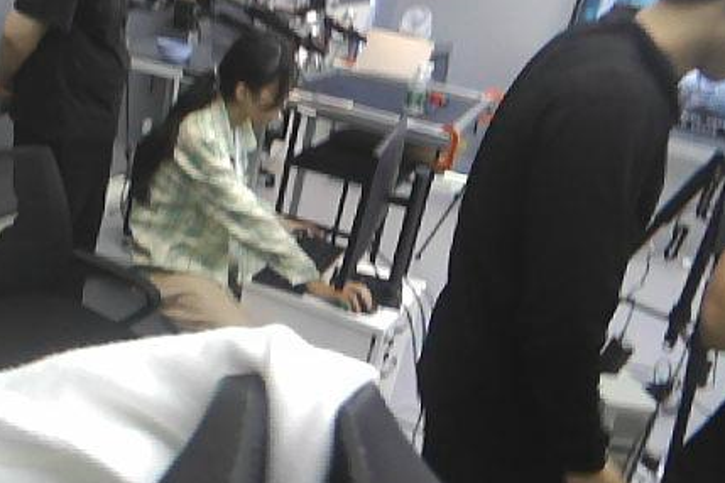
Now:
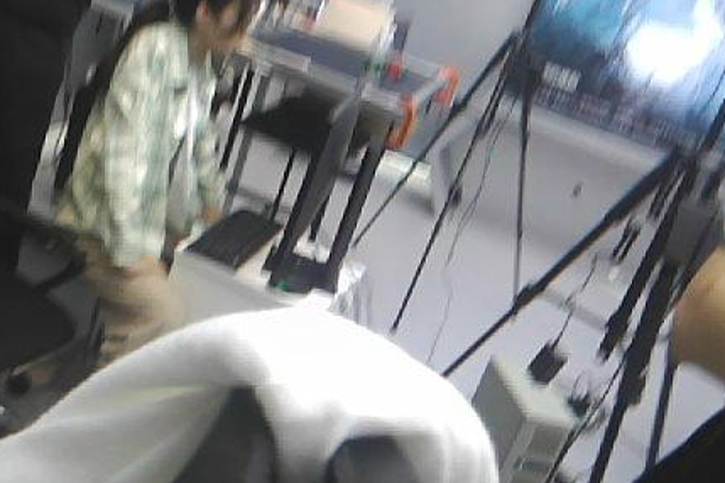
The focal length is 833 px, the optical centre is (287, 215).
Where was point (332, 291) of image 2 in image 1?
[396, 306]
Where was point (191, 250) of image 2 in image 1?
[258, 280]
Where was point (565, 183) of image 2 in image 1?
hidden
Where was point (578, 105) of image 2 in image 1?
hidden
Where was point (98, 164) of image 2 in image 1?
[166, 216]
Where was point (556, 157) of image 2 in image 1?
hidden
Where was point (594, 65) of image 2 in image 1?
hidden
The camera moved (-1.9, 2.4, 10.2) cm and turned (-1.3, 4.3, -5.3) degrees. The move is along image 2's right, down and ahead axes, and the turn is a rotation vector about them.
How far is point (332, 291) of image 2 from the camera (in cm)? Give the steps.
Same point in image 1: (396, 306)
Lens distortion: small
Without the rotation = (396, 306) rotated by (1.3, -4.3, 5.3) degrees = (325, 293)
Parallax in x = 325 - 332 = -7 px, too small to triangulate
Depth: about 220.3 cm
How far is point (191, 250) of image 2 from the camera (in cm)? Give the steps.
Same point in image 1: (258, 280)
Lens distortion: small
Without the rotation = (258, 280) rotated by (1.3, -4.3, 5.3) degrees = (190, 255)
Parallax in y = 255 - 250 = 5 px, too small to triangulate
Depth: about 214.3 cm
